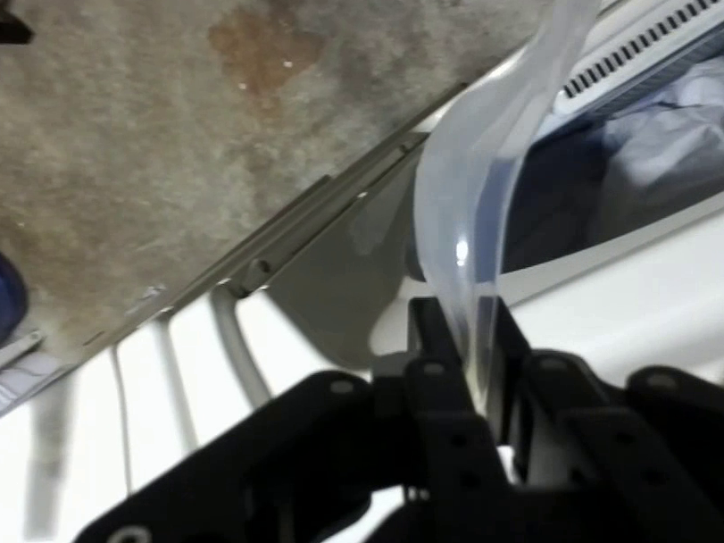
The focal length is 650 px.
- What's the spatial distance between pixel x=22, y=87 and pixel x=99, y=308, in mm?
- 605 millimeters
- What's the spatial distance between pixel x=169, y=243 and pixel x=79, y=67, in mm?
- 454 millimeters
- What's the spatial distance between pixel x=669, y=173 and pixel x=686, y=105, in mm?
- 70 millimeters
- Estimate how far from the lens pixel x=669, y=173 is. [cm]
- 69.8 centimeters
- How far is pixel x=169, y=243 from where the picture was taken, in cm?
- 158.2 centimeters
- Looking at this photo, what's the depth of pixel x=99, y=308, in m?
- 1.790 meters
